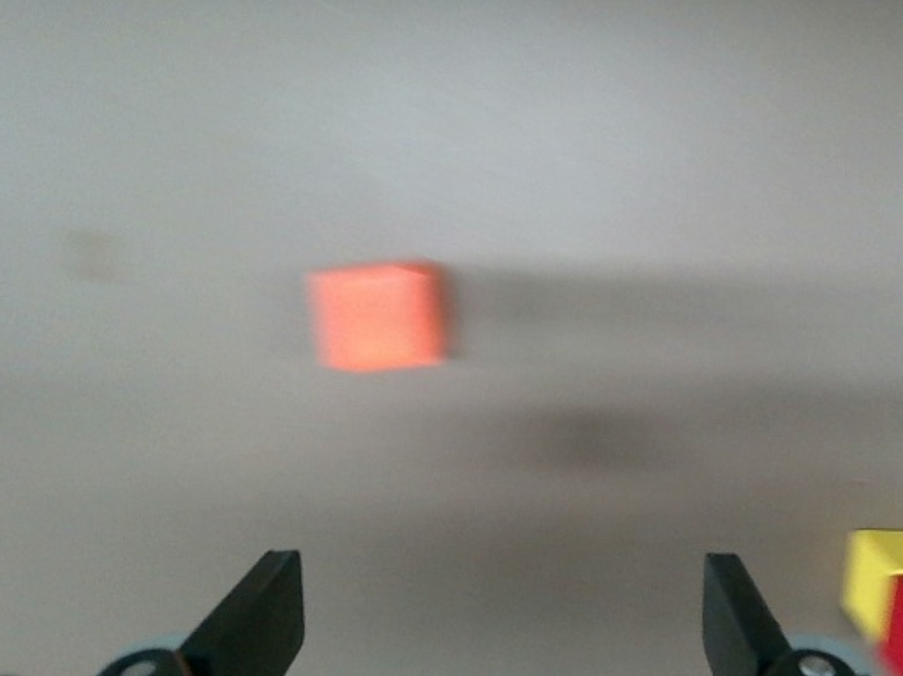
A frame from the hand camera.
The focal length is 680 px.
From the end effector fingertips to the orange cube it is 0.206 m.
